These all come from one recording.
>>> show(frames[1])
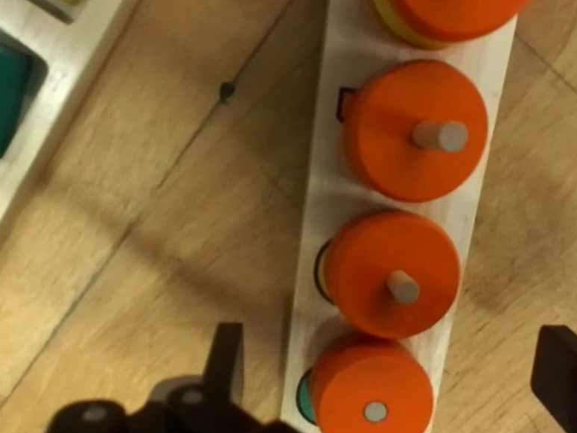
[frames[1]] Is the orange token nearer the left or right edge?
Right.
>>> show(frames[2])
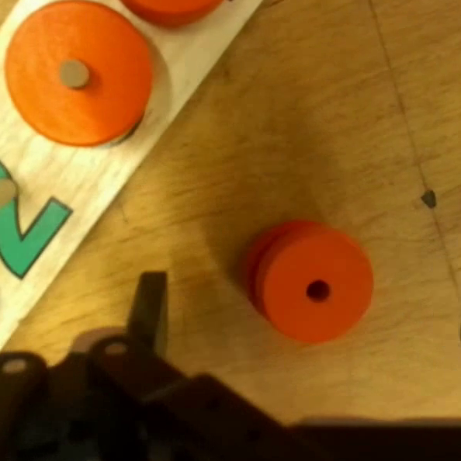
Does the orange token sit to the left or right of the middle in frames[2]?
Left.
